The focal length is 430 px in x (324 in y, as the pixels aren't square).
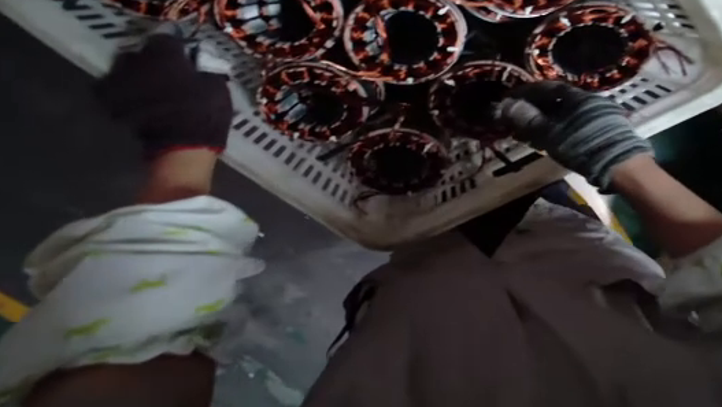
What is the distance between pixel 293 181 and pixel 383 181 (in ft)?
0.367

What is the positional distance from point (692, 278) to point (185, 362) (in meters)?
0.307

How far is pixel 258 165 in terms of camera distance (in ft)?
1.415

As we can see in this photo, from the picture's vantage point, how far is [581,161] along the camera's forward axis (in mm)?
304

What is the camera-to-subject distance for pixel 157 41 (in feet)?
1.144

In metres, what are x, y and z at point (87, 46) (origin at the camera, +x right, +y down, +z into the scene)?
(-0.225, -0.173, 0.364)

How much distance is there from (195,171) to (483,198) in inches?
9.99

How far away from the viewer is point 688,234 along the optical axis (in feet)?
0.910

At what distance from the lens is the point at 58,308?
25.5 cm

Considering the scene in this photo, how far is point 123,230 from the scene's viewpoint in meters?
0.280

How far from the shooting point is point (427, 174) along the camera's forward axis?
0.488 metres

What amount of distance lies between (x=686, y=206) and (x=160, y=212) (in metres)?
0.338

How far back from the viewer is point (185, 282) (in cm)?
27.4

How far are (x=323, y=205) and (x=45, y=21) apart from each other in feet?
1.005

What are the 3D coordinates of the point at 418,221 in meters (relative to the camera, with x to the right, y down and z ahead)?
(0.061, 0.021, 0.459)

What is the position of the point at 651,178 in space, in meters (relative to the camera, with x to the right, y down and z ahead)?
(0.202, -0.022, 0.280)

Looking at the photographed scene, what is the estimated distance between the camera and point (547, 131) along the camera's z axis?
0.318 metres
